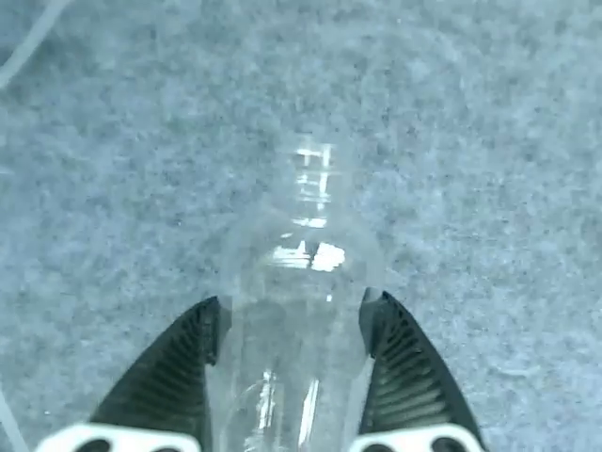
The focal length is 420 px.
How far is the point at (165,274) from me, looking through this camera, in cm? Roughly 13.5 centimeters.
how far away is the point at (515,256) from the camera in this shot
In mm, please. Roughly 144 millimeters.
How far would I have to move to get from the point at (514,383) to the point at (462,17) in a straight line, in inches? Roughly 4.9 inches.
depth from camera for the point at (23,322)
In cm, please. Roughly 13.4 centimeters.
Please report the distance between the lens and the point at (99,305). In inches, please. Roughly 5.3 inches.
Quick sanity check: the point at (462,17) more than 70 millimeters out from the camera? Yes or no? Yes.
